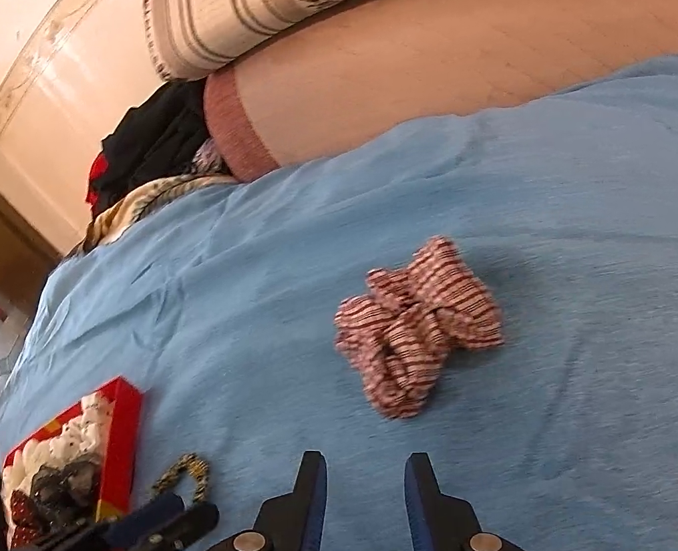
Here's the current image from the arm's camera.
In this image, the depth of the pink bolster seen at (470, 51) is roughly 0.42 metres.
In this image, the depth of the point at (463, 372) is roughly 0.20 metres.
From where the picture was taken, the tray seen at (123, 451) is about 0.28 metres away.
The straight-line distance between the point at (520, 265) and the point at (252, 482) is 0.21 metres.
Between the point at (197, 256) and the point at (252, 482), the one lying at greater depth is the point at (197, 256).
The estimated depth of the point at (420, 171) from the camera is 0.36 metres.
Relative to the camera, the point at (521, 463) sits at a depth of 0.16 metres.
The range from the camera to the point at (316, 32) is 0.46 metres.
